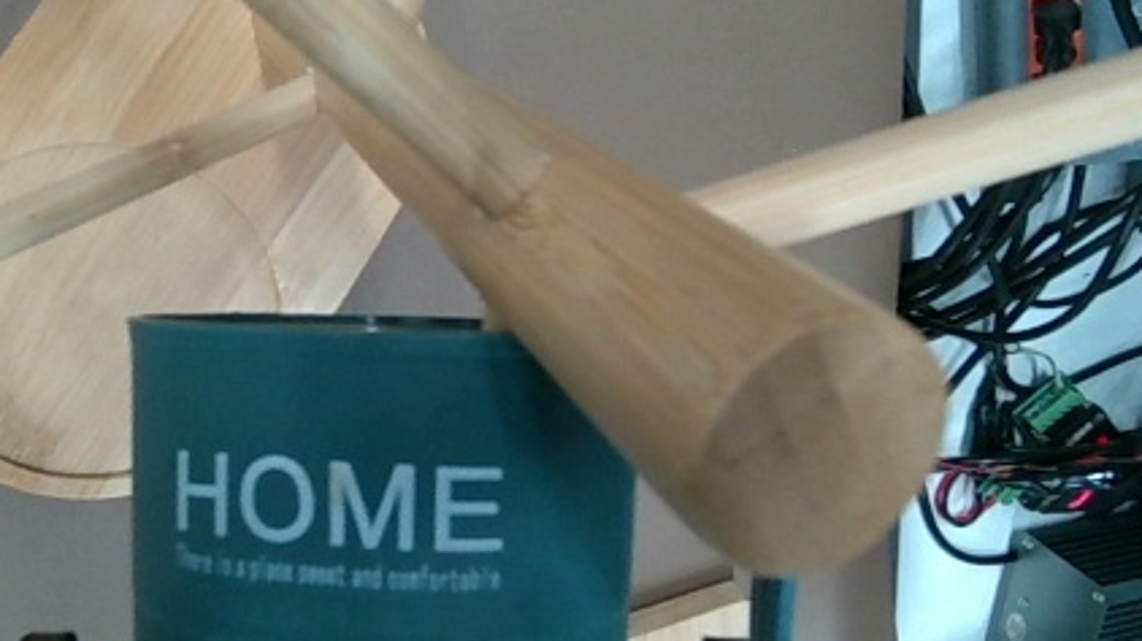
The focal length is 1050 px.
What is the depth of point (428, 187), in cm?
14.6
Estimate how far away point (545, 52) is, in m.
0.37
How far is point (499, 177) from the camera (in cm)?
11.7
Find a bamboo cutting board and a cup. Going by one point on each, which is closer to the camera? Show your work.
Bamboo cutting board: at (4, 358), depth ≈ 34.7 cm
Cup: at (382, 520), depth ≈ 12.8 cm
Comparison: 12.8 < 34.7
Closer to the camera: cup
